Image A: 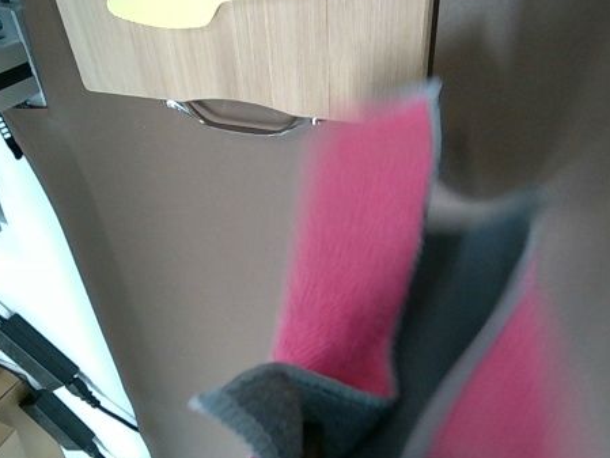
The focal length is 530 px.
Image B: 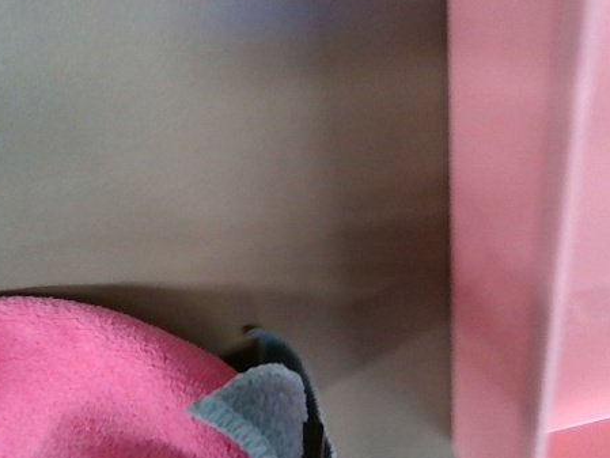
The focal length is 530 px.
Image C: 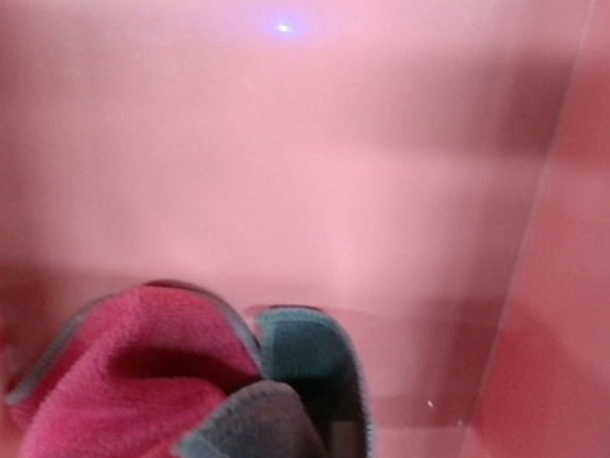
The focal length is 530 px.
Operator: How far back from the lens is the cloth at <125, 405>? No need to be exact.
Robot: approximately 19 centimeters
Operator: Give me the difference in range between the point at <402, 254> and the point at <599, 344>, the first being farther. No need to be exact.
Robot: approximately 5 centimeters
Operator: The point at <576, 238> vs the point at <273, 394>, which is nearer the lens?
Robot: the point at <273, 394>
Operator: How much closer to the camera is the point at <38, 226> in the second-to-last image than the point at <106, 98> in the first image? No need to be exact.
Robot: 18 centimeters
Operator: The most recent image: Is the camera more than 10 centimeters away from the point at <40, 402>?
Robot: yes
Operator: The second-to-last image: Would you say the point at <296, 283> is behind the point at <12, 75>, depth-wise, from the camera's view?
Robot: yes
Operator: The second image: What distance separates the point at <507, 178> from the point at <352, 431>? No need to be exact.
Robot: approximately 18 centimeters
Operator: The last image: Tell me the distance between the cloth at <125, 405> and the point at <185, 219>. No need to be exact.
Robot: approximately 7 centimeters
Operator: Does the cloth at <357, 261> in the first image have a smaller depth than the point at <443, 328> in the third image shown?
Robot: yes
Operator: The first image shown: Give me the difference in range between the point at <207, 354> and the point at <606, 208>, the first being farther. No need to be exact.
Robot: approximately 24 centimeters
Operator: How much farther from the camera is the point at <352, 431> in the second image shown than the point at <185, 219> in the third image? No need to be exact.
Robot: 8 centimeters
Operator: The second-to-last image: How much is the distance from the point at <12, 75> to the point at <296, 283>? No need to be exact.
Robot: approximately 14 centimeters
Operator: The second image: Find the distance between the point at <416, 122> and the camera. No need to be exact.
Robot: approximately 22 centimeters
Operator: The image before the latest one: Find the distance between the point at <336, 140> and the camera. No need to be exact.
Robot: approximately 22 centimeters
